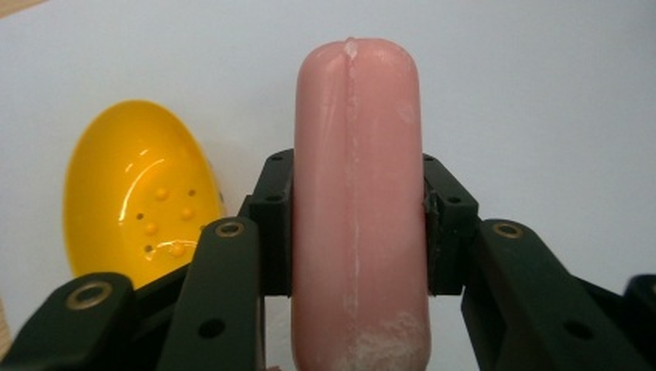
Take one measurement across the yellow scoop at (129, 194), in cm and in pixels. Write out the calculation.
Real size ≈ 7.6 cm
Opposite edges: (64, 194), (220, 194)
Size in pixels = 220 - 64 = 156 px
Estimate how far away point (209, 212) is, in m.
0.194
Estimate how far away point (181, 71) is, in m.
0.259
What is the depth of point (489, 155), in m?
0.237
